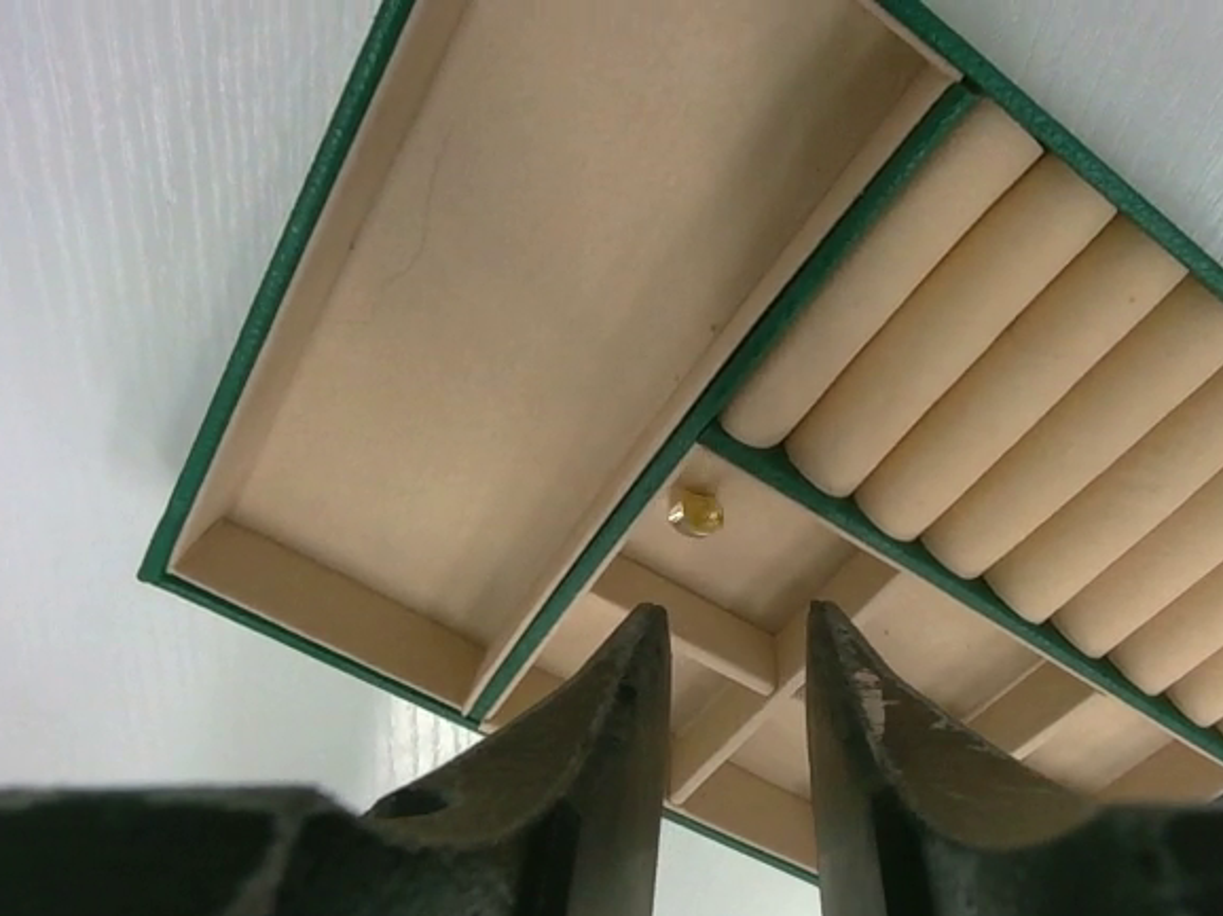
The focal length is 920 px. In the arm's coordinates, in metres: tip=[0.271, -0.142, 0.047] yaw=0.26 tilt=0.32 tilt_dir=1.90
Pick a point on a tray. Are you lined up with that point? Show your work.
Tray: pixel (536, 278)
Where the gripper would land: (739, 512)
Offset right in the picture ≈ -0.034 m
Offset up in the picture ≈ 0.046 m
Picture right, in the arm's axes = (cos(yaw), sin(yaw)) = (cos(0.26), sin(0.26)) = (0.966, 0.257)
Picture up, in the arm's axes = (-sin(yaw), cos(yaw)) = (-0.257, 0.966)
Move = offset right × picture right + offset up × picture up = -0.034 × (0.966, 0.257) + 0.046 × (-0.257, 0.966) = (-0.045, 0.036) m
Target = tip + move = (0.271, -0.142) + (-0.045, 0.036) = (0.226, -0.106) m
Length of the move = √((-0.045)² + 0.036²) = 0.058 m
Lined up (within 0.02 m)? 0.058 ≥ 0.02, so no
